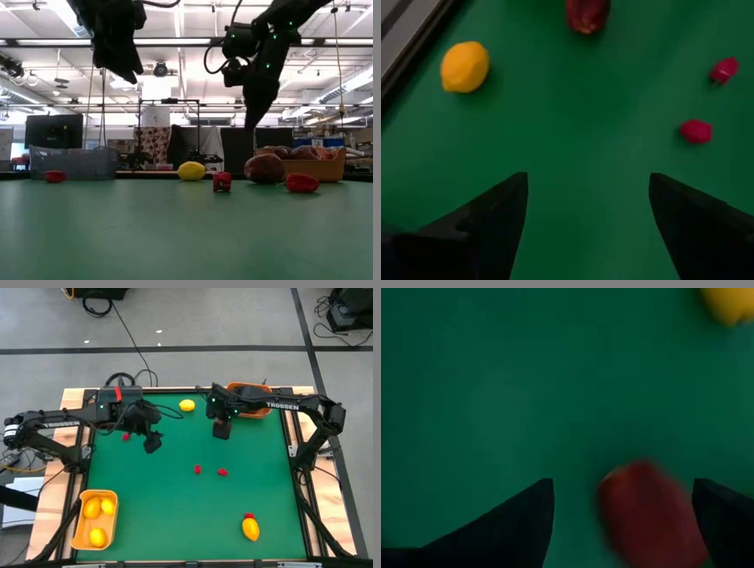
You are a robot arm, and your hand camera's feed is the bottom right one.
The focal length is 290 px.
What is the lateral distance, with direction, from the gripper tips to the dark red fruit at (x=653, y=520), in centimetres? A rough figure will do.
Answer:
To be in line with the dark red fruit at (x=653, y=520), the fingertips should slide 2 cm right.
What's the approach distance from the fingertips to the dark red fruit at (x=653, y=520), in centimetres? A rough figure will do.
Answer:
Along the gripper's pointing direction, the dark red fruit at (x=653, y=520) lies ahead of the fingertips by 5 cm.
